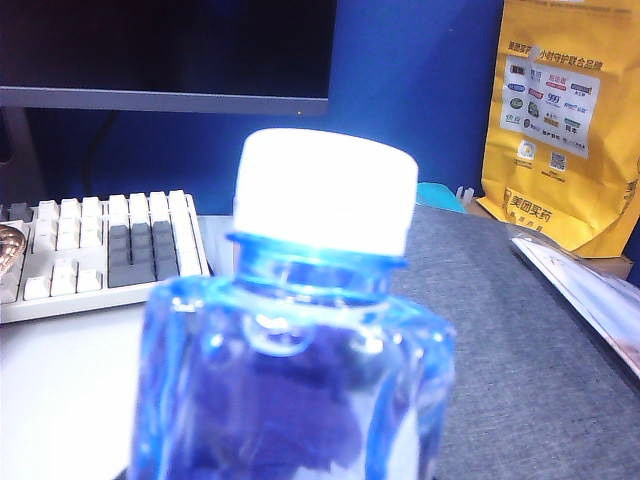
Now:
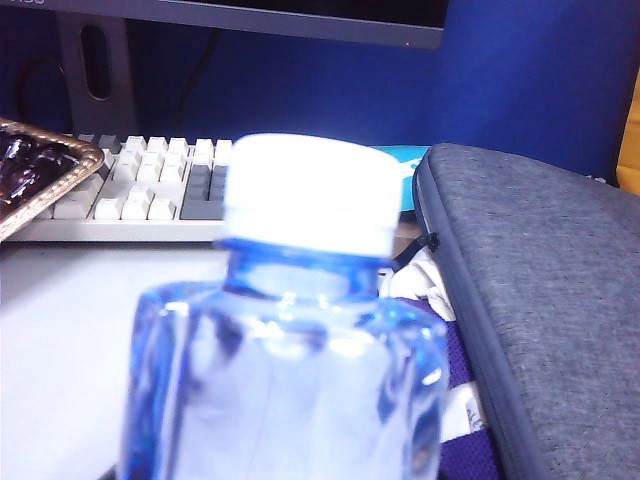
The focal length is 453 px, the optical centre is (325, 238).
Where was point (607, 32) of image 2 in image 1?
[464, 71]
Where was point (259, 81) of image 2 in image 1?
[164, 133]
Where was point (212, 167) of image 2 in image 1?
[130, 225]
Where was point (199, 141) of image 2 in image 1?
[112, 198]
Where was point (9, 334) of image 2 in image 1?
out of view
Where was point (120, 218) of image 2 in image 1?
[50, 295]
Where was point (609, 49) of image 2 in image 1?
[467, 85]
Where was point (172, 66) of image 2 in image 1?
[74, 126]
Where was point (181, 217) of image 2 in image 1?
[109, 285]
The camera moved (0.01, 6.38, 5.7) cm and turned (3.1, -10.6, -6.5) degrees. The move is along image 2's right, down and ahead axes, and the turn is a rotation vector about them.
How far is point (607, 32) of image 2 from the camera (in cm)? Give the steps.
In image 1: (464, 71)
Lens distortion: small
Corrected for the turn = (464, 71) rotated by (-3.1, 10.6, 6.5) degrees = (577, 109)
Shift in y = 109 - 32 = 77 px
Pixels from centre = 109 - 238 = -129 px
Depth = (focal length * move down - pixels from centre * move ahead) / shift = (453 * 6.38 - (-129) * 5.7) / 77 = (2890.14 - (-735.3)) / 77 = 3625.44 / 77 = 47.1 cm
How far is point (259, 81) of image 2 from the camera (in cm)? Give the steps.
In image 1: (164, 133)
Lens distortion: small
Corrected for the turn = (164, 133) rotated by (-3.1, 10.6, 6.5) degrees = (265, 151)
Shift in y = 151 - 81 = 70 px
Pixels from centre = 151 - 238 = -87 px
Depth = (focal length * move down - pixels from centre * move ahead) / shift = (453 * 6.38 - (-87) * 5.7) / 70 = (2890.14 - (-495.9)) / 70 = 3386.04 / 70 = 48.4 cm
